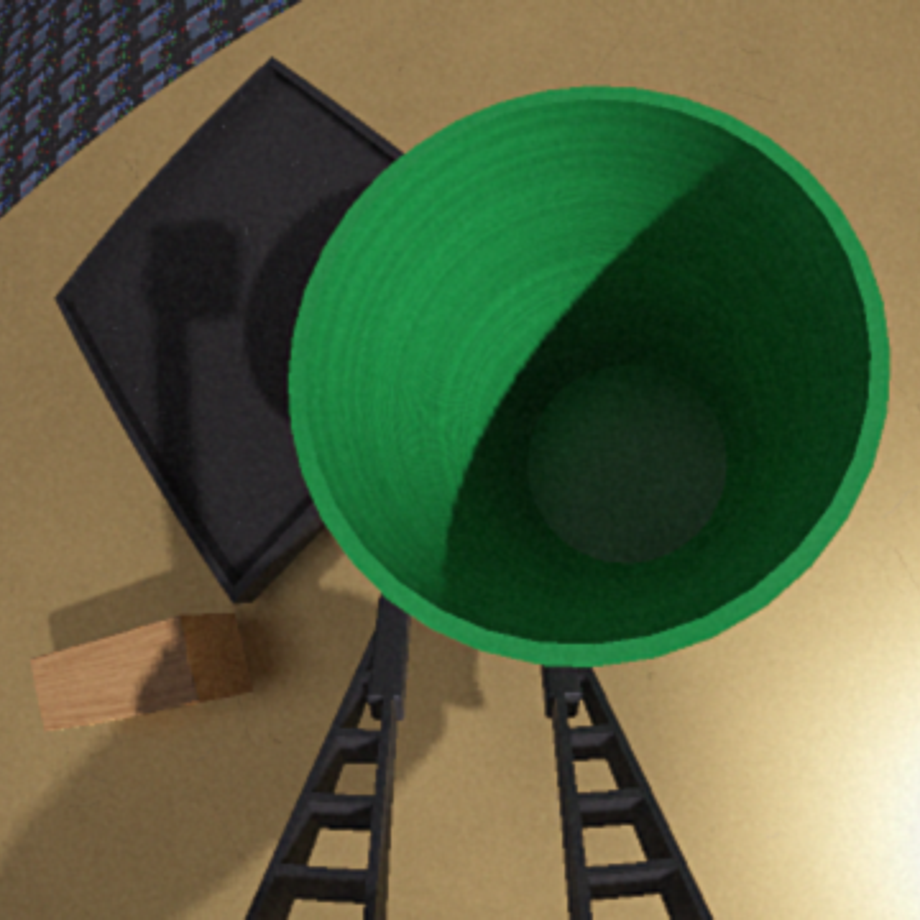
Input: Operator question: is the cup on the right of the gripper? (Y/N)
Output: Y
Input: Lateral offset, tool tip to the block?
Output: 10.6 centimeters to the left
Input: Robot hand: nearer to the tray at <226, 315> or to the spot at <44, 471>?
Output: the tray
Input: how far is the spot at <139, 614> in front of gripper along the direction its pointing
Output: 5.1 centimeters
